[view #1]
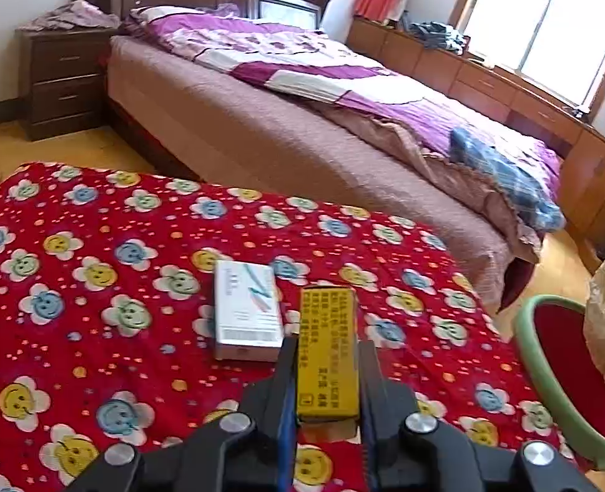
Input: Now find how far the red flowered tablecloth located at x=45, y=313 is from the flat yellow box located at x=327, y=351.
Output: 25.0 cm
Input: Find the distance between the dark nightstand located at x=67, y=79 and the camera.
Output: 141.7 cm
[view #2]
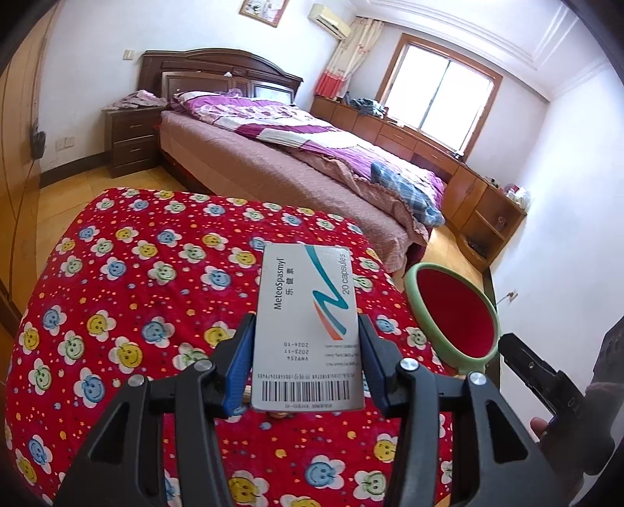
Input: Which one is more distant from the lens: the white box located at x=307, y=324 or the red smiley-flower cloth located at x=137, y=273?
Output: the red smiley-flower cloth
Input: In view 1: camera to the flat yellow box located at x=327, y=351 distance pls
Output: 10.2 cm
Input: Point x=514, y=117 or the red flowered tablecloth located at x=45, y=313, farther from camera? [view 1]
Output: point x=514, y=117
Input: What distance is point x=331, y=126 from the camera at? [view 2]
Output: 224.6 cm
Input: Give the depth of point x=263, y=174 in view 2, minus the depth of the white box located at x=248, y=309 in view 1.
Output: 69.6 cm
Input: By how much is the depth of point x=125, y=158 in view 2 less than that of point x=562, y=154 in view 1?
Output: 118.5 cm
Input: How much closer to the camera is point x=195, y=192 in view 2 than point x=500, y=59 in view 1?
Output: 155.9 cm
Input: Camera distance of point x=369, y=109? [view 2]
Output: 273.2 cm
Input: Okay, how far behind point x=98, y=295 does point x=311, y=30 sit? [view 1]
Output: 237.4 cm
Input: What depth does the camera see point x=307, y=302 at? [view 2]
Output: 11.3 cm
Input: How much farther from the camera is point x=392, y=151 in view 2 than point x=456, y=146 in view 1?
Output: 191.4 cm
